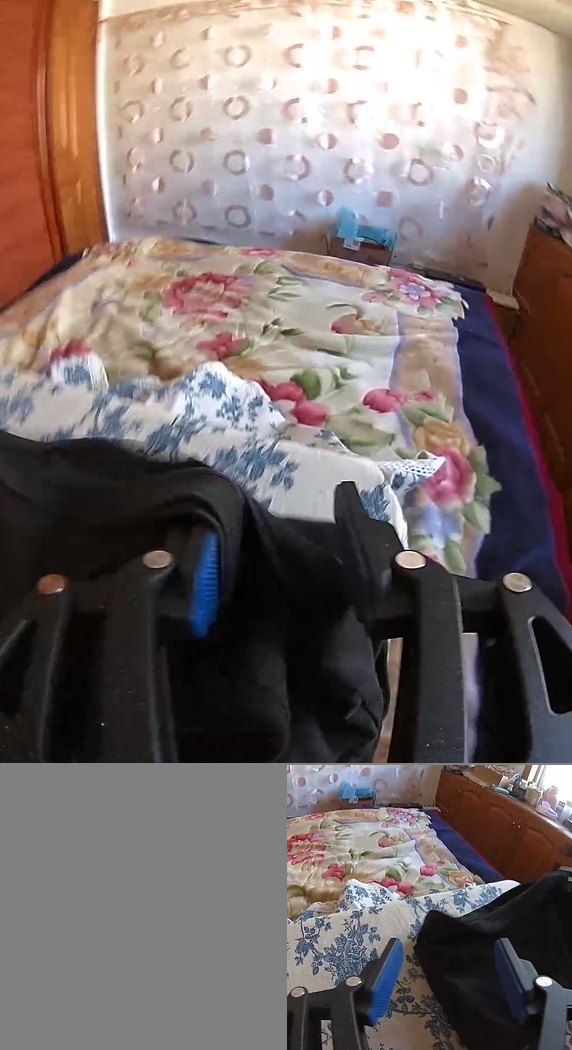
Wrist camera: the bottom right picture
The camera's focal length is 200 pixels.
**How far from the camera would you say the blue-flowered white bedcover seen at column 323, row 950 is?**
Roughly 195 mm.

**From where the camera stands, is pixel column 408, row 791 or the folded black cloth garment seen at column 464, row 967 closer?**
The folded black cloth garment seen at column 464, row 967.

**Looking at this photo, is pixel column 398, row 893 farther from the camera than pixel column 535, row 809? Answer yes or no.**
No.

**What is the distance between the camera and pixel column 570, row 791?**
Roughly 1104 mm.

